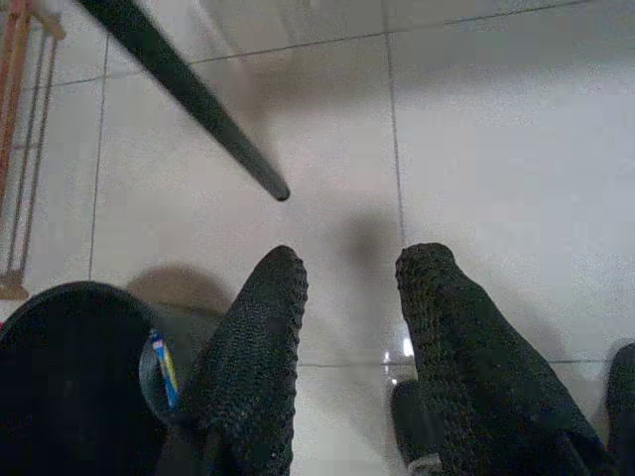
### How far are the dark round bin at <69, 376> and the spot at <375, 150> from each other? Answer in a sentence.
The distance separating the dark round bin at <69, 376> and the spot at <375, 150> is roughly 0.513 m.

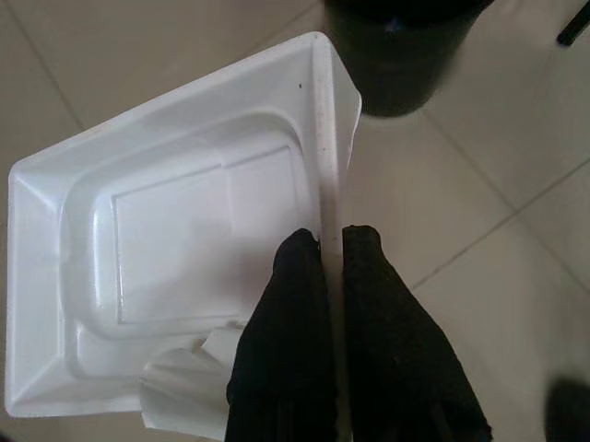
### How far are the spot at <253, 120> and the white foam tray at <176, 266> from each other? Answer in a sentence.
The distance separating the spot at <253, 120> and the white foam tray at <176, 266> is roughly 0.077 m.

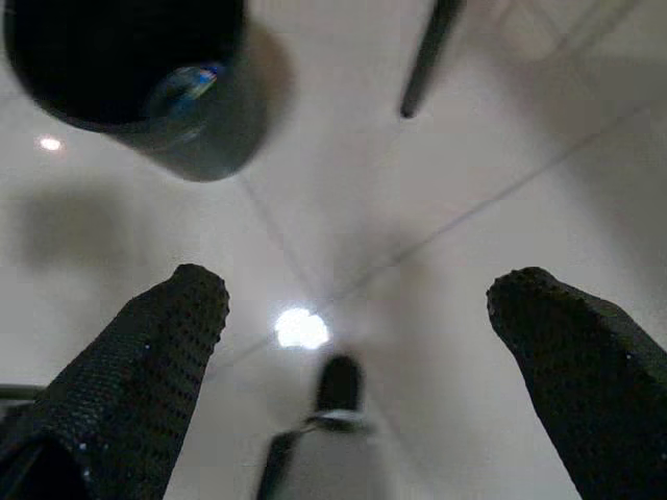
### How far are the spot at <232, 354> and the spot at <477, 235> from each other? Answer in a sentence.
The distance separating the spot at <232, 354> and the spot at <477, 235> is roughly 0.417 m.

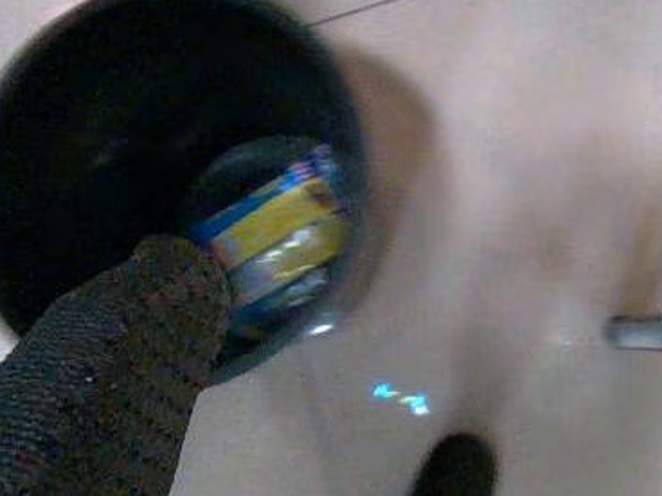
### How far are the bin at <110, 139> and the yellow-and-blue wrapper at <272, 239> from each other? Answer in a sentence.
The distance separating the bin at <110, 139> and the yellow-and-blue wrapper at <272, 239> is roughly 0.155 m.

